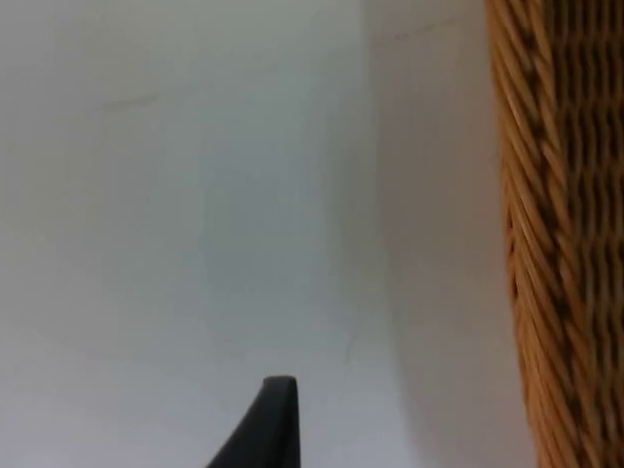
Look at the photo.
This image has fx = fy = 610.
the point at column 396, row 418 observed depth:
221 mm.
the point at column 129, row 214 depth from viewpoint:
220 mm.
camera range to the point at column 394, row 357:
224 mm.
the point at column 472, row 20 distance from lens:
245 mm.
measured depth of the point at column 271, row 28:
237 mm.
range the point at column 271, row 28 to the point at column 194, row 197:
71 mm.
